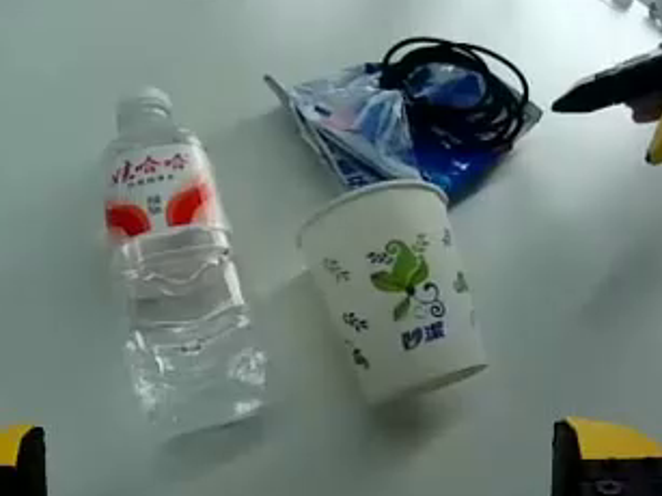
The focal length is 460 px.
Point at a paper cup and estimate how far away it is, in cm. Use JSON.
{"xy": [378, 246], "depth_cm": 17.8}
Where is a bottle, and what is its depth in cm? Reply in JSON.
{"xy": [195, 363], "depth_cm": 16.3}
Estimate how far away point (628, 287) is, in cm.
27.3
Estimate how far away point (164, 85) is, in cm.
31.3
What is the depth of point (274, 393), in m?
0.192
